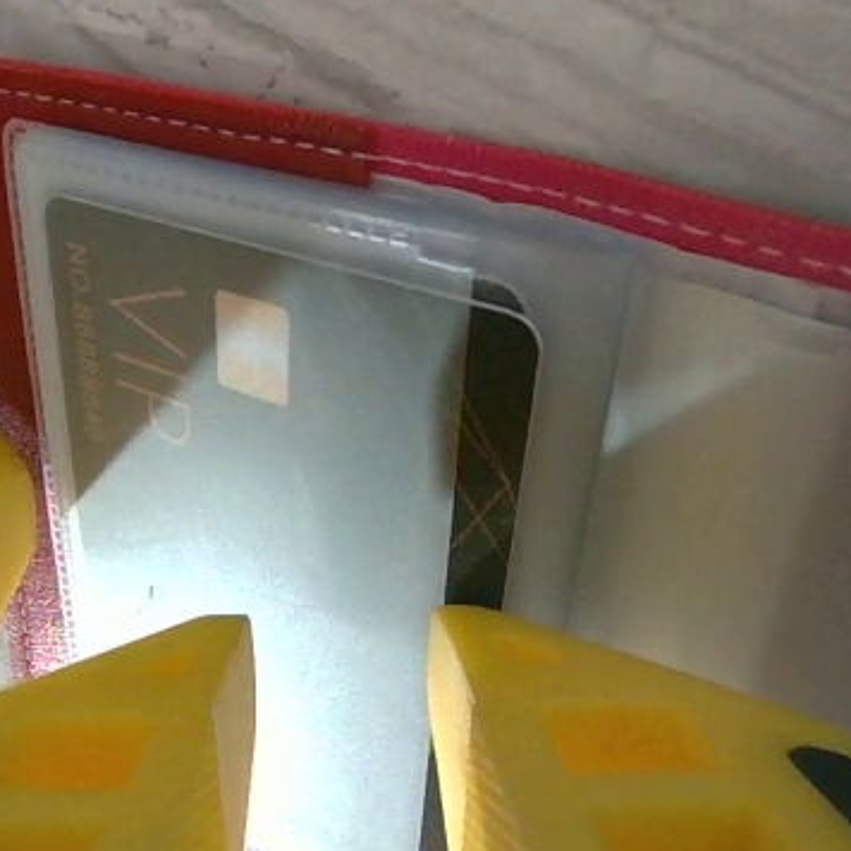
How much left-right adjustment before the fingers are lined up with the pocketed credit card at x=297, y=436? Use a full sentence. The side offset from the fingertips to the pocketed credit card at x=297, y=436 works out to 0.5 cm to the left.
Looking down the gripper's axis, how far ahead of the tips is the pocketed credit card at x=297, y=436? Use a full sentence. In the pointing direction, the distance still to close between the jaws and the pocketed credit card at x=297, y=436 is 1.4 cm.
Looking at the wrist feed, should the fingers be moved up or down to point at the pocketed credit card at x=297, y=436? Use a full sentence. For pointing at the pocketed credit card at x=297, y=436, the required shift in the wrist image is up.
